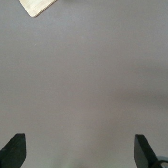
Estimate the camera's range to pixel (44,11).
Answer: 23.8 in
What distance is pixel (159,55) from the camera at?
Answer: 23.5 in
What distance separates pixel (56,137) from the camera?
Answer: 27.9 in
camera to pixel (132,78) distance pls
Answer: 24.6 in
Report the depth value at pixel (92,153).
Answer: 27.9 in
